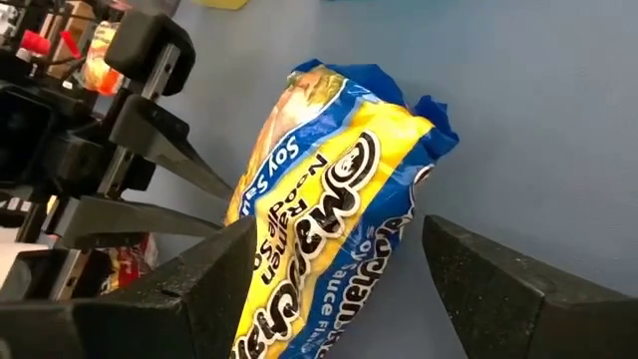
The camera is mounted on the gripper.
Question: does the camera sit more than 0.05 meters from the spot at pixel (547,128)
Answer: yes

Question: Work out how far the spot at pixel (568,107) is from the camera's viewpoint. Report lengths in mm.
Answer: Roughly 105 millimeters.

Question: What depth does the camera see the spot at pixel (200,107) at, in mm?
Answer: 303 millimeters from the camera.

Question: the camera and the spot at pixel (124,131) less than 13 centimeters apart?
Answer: no

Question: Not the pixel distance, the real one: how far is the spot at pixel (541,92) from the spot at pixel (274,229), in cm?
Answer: It comes to 10.6 centimeters.

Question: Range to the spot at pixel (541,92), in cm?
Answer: The depth is 11.2 centimeters.

